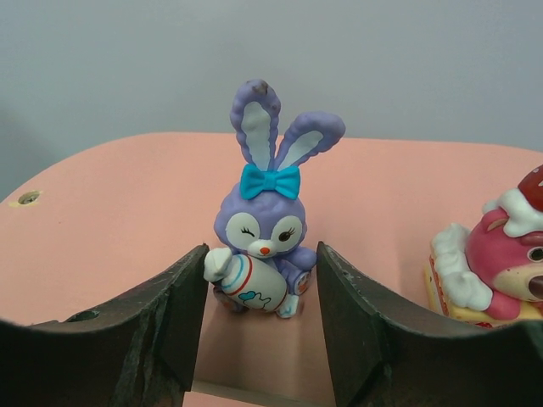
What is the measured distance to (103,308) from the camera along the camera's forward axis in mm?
80

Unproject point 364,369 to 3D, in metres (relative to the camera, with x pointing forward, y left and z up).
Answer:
(0.075, -0.021, -0.037)

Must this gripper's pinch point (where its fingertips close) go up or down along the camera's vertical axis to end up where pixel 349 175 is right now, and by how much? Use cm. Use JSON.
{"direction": "up", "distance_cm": 3.9}

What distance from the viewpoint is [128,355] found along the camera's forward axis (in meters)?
0.062

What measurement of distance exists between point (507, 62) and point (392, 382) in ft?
1.558

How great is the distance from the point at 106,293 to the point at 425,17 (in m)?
0.425

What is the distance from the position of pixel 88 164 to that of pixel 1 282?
104 mm

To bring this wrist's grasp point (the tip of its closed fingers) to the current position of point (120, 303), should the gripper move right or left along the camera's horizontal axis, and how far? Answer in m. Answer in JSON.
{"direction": "left", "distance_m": 0.034}

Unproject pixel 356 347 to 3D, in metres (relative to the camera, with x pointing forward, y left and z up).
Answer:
(0.082, -0.021, -0.035)

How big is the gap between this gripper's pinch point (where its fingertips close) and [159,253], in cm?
6.3

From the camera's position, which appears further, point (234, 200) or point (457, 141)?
point (457, 141)

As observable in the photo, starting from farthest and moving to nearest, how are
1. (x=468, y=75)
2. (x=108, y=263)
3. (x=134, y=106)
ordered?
(x=134, y=106) → (x=468, y=75) → (x=108, y=263)

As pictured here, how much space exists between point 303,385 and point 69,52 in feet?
1.777

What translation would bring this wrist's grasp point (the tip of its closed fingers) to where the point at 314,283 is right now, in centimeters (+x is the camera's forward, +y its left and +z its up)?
(0.6, -2.4, -1.6)

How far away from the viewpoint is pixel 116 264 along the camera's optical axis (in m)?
0.173

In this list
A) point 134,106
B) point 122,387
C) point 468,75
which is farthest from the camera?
point 134,106

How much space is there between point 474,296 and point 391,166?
118mm

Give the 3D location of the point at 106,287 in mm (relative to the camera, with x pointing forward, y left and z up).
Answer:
(163, 82, -40)

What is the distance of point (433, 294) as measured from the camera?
13.6 centimetres

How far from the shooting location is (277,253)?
12.9 cm

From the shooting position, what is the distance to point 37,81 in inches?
20.06

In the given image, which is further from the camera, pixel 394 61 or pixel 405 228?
pixel 394 61

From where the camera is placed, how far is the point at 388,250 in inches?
6.48

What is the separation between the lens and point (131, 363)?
6.3cm

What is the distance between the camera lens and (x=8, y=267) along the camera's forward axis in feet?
0.583

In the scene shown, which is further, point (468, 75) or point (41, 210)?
point (468, 75)

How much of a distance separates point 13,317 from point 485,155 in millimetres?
281
